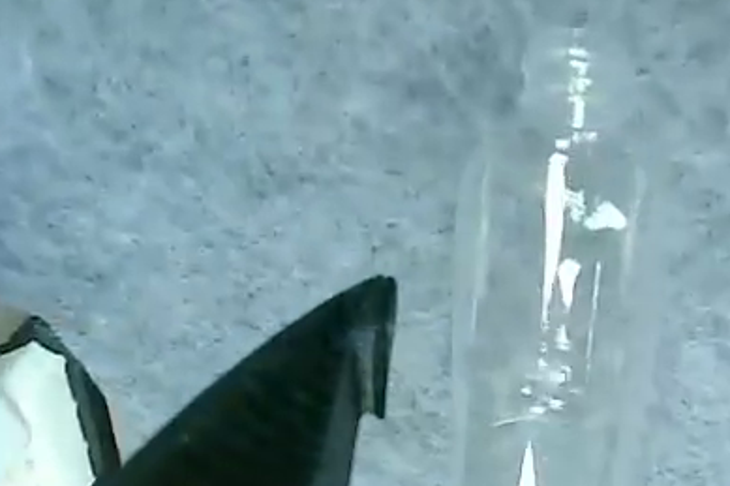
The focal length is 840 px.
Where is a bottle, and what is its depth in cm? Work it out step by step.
Location: (550, 346)
Edge pixels: (456, 296), (631, 296)
Span in the image = 631 − 456 = 175 px
True span ≈ 4.0 cm
Distance from the camera = focal length × true span / span in the image = 840 × 4.0 / 175 = 19.2 cm
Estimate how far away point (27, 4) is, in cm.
17.8
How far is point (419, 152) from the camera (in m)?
0.181
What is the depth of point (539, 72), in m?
0.169
